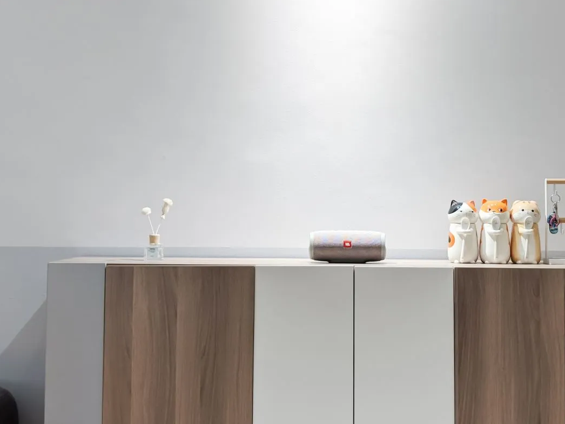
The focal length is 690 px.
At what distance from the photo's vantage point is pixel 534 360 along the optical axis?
77.4 inches

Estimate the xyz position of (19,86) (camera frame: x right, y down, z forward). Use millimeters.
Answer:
(-908, -439, 2444)

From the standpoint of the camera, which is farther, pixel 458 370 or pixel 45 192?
pixel 45 192

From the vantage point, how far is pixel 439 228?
236 cm

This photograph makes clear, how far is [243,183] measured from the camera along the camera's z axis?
2405 millimetres

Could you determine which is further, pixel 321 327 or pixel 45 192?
pixel 45 192

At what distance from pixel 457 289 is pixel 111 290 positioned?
39.7 inches

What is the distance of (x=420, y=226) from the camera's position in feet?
7.76

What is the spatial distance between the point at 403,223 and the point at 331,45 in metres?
0.67

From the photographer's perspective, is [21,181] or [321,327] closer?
[321,327]

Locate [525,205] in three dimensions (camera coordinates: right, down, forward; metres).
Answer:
(0.76, -0.02, 2.11)

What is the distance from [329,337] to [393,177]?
65 centimetres

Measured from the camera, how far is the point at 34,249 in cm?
243

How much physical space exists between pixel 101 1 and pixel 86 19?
0.08 m

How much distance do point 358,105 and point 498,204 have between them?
60cm

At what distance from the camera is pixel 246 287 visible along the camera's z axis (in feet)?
6.67

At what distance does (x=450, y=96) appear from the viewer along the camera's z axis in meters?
2.36

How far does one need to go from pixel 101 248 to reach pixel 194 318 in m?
0.57

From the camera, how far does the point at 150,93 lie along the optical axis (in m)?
2.43

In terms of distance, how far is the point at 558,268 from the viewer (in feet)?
6.44

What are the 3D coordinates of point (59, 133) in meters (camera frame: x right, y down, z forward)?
(-0.77, -0.28, 2.44)
